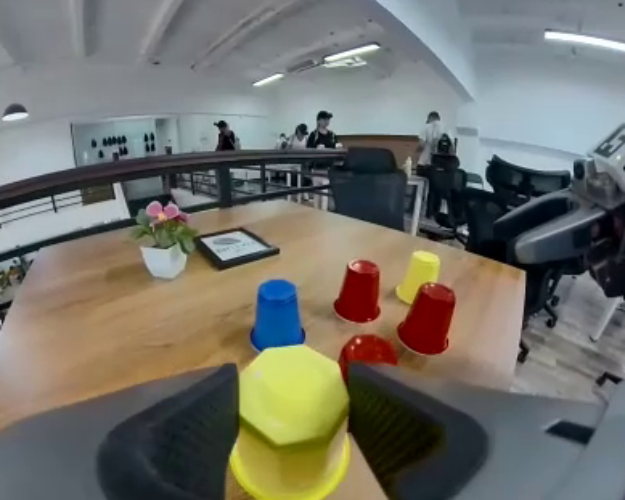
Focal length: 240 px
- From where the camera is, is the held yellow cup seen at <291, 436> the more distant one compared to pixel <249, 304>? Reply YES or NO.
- NO
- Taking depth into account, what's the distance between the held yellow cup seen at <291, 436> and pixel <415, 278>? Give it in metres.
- Approx. 0.384 m
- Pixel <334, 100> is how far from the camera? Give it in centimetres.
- Approx. 499.3 cm
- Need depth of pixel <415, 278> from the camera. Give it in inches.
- Approx. 15.7 in
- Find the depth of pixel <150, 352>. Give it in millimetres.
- Approx. 261 mm
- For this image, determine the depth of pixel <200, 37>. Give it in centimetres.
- Approx. 342.7 cm
